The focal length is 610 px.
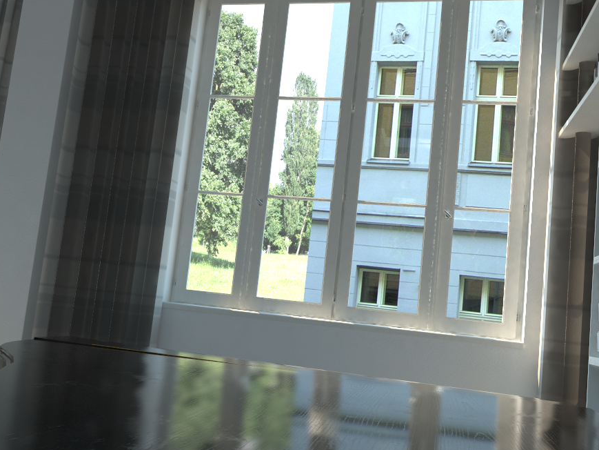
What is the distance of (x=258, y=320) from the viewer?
3.41m

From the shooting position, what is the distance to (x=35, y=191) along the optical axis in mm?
3688

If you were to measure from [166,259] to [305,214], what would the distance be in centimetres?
84

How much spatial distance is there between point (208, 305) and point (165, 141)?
1.01 meters

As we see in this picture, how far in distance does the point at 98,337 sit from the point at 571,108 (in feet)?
9.48

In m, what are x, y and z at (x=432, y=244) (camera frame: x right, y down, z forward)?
(0.73, 0.11, 3.38)

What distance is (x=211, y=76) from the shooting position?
3.81 m

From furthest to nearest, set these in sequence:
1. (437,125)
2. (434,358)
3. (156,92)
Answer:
(156,92), (437,125), (434,358)

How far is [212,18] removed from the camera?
3868 millimetres

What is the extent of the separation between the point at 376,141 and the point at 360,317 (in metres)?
1.01

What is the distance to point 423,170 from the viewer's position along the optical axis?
136 inches

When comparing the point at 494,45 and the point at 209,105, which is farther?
the point at 209,105

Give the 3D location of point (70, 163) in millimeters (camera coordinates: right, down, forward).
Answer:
(-1428, -385, 3776)

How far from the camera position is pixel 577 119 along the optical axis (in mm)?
2926

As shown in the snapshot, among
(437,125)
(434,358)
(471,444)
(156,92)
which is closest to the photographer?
(471,444)

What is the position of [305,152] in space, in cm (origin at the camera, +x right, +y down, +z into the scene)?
(3, -43, 361)

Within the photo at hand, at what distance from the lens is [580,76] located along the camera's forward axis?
10.3 ft

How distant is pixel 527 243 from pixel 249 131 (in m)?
1.70

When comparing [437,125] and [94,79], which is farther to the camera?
[94,79]

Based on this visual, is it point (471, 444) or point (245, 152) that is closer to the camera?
point (471, 444)

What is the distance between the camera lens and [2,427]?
580mm

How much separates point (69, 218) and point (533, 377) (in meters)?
2.71

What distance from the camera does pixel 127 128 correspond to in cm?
370
